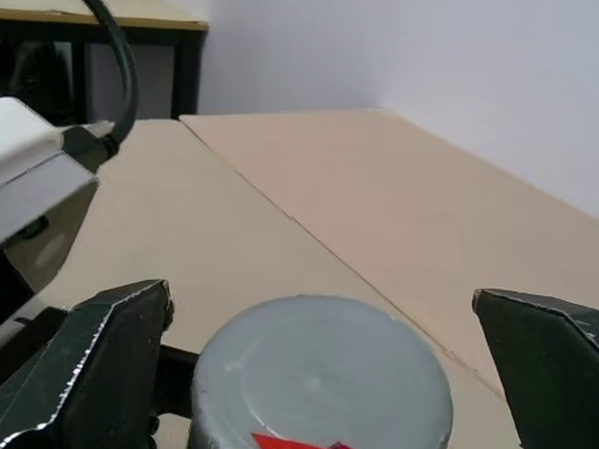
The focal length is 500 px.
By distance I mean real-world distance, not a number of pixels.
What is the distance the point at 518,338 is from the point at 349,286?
33.4 cm

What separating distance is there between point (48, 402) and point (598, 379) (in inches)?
2.82

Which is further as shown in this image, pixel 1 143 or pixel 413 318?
pixel 413 318

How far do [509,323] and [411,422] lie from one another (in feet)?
0.09

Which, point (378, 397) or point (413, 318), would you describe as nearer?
point (378, 397)

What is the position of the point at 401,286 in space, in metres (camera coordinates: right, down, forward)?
(0.088, 0.054, 0.434)

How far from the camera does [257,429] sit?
0.247 feet

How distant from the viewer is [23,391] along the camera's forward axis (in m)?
0.06

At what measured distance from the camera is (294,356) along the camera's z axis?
0.284ft

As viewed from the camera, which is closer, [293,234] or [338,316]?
[338,316]

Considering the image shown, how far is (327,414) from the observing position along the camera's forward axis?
0.264 feet

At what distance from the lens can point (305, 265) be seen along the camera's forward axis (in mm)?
436

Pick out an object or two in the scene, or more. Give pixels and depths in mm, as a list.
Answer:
- lid (323, 389): 85 mm

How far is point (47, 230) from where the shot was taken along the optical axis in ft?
0.37

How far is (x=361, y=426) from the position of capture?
79 millimetres

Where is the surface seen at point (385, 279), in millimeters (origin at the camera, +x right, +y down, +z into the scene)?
(76, 48, 440)

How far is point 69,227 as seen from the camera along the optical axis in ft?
0.41

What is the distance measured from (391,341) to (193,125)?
622 millimetres
